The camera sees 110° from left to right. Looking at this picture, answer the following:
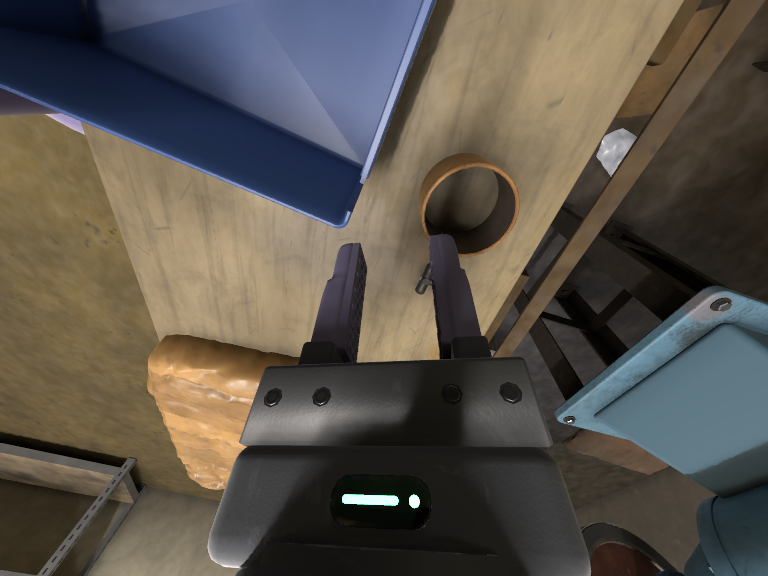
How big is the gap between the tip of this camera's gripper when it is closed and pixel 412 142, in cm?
14.8

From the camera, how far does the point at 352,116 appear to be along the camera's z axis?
0.719 feet

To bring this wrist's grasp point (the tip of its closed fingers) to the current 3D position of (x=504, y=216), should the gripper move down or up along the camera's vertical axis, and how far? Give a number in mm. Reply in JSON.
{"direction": "up", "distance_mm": 43}

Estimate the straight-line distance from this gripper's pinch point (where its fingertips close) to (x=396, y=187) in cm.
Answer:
14.4

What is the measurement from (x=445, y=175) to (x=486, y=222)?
0.081 m

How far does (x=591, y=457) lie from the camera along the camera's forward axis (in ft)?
4.117

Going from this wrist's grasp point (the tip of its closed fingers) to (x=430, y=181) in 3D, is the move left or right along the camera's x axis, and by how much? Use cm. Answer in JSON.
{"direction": "right", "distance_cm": 3.1}

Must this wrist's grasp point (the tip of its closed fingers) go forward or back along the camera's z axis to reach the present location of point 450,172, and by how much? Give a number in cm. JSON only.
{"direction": "forward", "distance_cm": 6.8}

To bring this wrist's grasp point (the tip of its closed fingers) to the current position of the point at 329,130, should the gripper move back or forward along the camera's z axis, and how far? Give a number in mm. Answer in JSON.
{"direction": "forward", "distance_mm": 97}

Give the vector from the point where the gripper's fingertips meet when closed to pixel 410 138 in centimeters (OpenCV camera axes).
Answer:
(1.6, -10.9, 10.0)

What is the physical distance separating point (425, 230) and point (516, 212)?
0.070 meters

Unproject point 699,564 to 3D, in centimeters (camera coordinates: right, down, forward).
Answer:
(33.0, 28.9, 28.5)

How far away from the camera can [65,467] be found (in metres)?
1.479

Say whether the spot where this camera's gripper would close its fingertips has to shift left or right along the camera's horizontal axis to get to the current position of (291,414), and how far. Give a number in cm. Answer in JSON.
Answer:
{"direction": "left", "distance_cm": 2.8}

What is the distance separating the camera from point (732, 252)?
2.207 feet

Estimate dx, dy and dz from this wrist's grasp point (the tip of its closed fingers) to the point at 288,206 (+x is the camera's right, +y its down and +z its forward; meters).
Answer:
(-0.055, -0.025, 0.011)

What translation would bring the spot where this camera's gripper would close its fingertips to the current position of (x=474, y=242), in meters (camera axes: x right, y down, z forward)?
(0.076, -0.024, 0.117)

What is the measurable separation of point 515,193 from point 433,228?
7.7 centimetres

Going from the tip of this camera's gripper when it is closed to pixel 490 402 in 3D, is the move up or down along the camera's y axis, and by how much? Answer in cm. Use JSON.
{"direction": "down", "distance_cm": 4.2}

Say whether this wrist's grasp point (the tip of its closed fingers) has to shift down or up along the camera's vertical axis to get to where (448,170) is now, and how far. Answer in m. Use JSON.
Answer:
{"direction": "up", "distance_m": 0.069}
